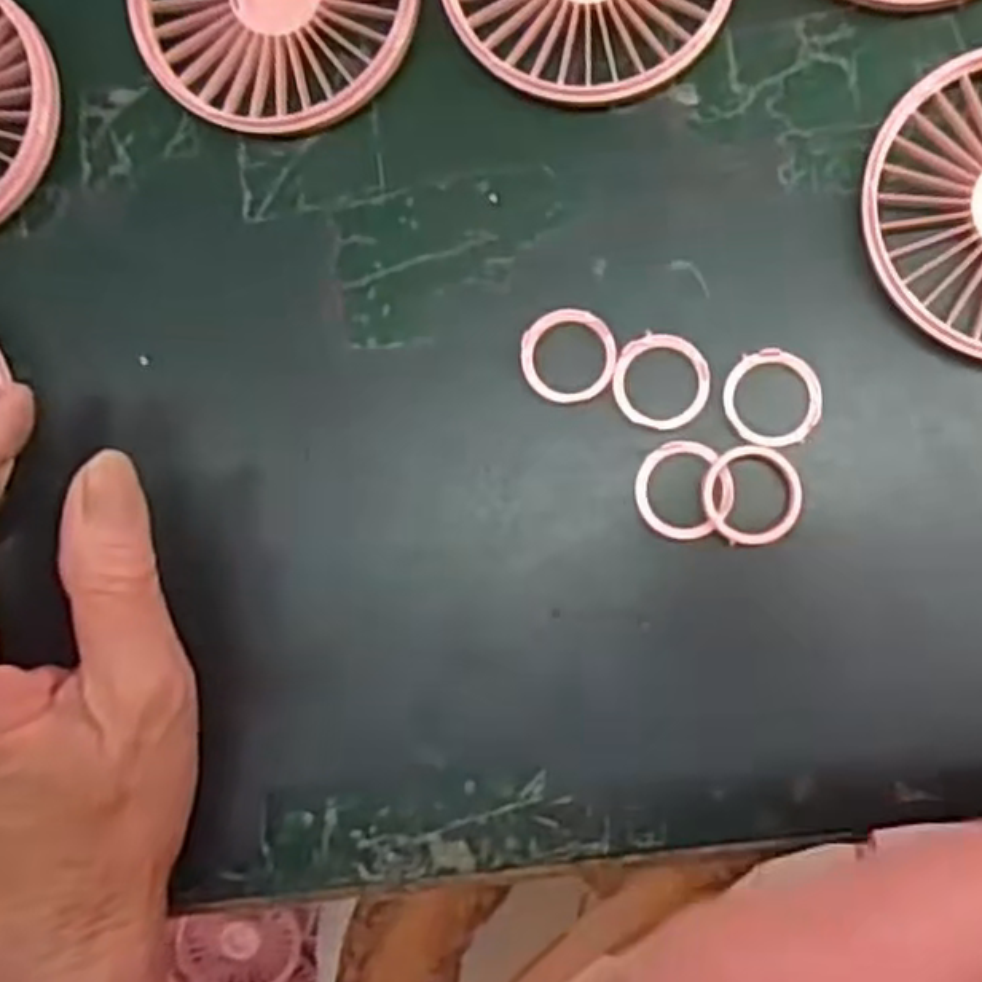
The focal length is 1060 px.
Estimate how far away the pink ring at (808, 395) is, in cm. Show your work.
Edge pixels: (773, 348), (773, 448)
True span ≈ 2.9 cm
Span in pixels = 448 - 348 = 100 px
Distance = focal length × true span / span in pixels = 1060 × 2.9 / 100 = 30.7 cm
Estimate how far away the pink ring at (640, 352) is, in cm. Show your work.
Edge pixels: (611, 383), (710, 383)
True span ≈ 2.9 cm
Span in pixels = 710 - 611 = 99 px
Distance = focal length × true span / span in pixels = 1060 × 2.9 / 99 = 31.1 cm
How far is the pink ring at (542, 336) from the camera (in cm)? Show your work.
Edge pixels: (518, 356), (618, 356)
True span ≈ 2.9 cm
Span in pixels = 618 - 518 = 100 px
Distance = focal length × true span / span in pixels = 1060 × 2.9 / 100 = 30.7 cm
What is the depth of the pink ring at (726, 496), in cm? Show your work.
Edge pixels: (700, 496), (803, 496)
True span ≈ 2.9 cm
Span in pixels = 803 - 700 = 103 px
Distance = focal length × true span / span in pixels = 1060 × 2.9 / 103 = 29.8 cm
